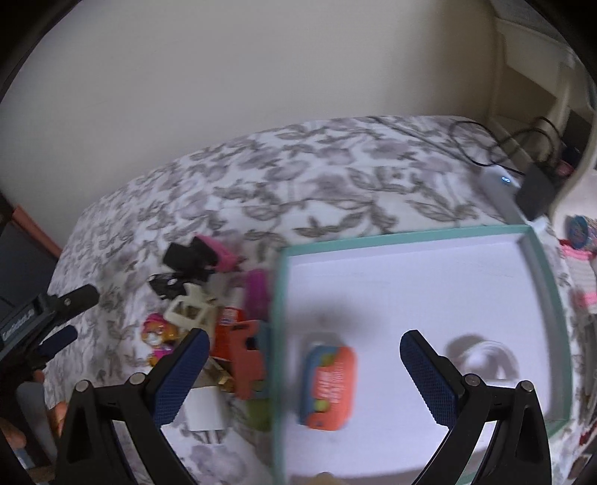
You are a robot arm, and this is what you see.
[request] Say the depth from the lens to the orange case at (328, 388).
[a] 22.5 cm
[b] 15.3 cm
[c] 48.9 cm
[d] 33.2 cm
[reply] [b]
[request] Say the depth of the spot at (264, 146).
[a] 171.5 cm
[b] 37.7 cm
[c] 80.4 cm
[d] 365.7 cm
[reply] [b]
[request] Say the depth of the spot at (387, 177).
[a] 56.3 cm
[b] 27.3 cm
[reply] [b]
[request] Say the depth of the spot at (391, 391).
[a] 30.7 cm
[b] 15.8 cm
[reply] [b]
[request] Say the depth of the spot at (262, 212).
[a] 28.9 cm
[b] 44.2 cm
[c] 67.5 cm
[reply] [a]
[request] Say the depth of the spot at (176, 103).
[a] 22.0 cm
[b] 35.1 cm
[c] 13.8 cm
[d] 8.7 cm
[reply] [b]
